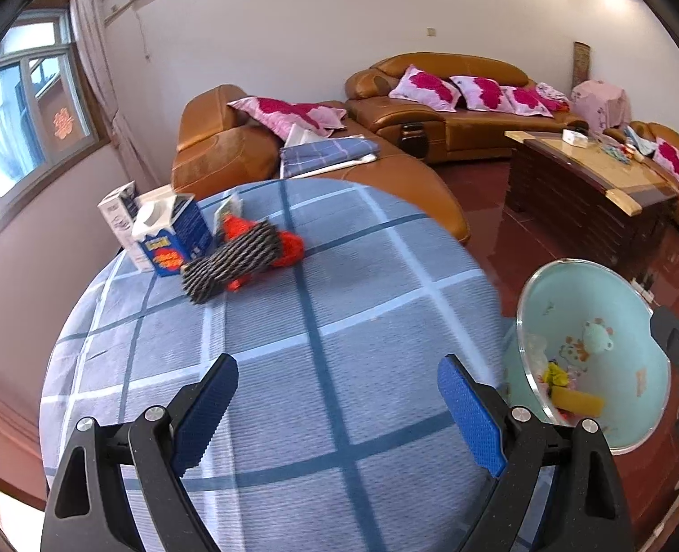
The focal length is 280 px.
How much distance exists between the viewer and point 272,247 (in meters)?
0.240

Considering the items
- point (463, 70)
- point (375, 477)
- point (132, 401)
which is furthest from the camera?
point (463, 70)

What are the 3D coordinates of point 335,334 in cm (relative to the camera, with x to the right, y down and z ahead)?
(-0.4, 4.7, 22.4)

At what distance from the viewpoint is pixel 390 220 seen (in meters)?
0.313

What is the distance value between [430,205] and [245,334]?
72.7cm

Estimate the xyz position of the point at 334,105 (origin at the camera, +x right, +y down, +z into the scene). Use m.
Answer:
(-0.042, -1.423, 2.008)

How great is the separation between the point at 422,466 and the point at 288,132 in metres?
1.361

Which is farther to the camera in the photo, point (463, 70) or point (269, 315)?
point (463, 70)

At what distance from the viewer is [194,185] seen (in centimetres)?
96.7

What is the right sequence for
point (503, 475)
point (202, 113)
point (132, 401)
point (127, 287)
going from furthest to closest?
1. point (202, 113)
2. point (127, 287)
3. point (132, 401)
4. point (503, 475)

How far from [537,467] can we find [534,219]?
1.640 meters

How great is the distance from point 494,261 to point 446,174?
90.6cm

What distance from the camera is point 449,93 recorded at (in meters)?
1.701

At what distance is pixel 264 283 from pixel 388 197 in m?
0.195

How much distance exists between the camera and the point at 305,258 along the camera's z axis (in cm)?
30.1

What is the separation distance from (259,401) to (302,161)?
39.48 inches

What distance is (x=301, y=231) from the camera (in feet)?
1.105

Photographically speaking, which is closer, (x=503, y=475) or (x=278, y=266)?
(x=503, y=475)

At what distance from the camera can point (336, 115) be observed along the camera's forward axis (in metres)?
1.644

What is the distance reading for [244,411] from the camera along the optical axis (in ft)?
0.603

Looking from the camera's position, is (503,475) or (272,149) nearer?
(503,475)

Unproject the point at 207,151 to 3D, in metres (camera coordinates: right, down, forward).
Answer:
(-0.540, -0.517, 0.971)

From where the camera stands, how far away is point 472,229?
1.282 m
